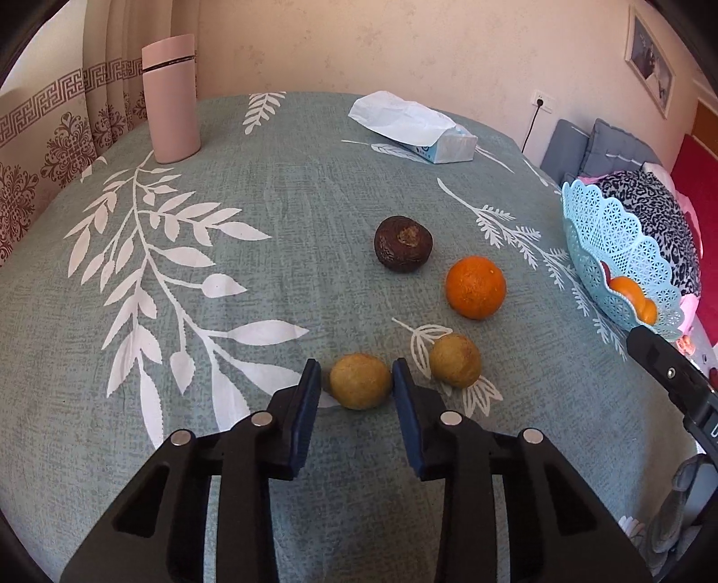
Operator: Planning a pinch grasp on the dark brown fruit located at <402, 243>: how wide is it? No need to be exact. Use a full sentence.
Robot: The dark brown fruit located at <402, 243> is roughly 0.04 m across.
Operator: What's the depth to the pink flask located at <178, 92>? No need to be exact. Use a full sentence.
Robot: The distance from the camera to the pink flask located at <178, 92> comes out to 0.19 m.
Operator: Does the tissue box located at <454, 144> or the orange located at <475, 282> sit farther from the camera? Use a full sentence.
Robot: Of the two, the tissue box located at <454, 144> and the orange located at <475, 282>, the farther is the tissue box.
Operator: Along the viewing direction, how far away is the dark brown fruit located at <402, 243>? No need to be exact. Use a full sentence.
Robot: The dark brown fruit located at <402, 243> is at a depth of 0.17 m.
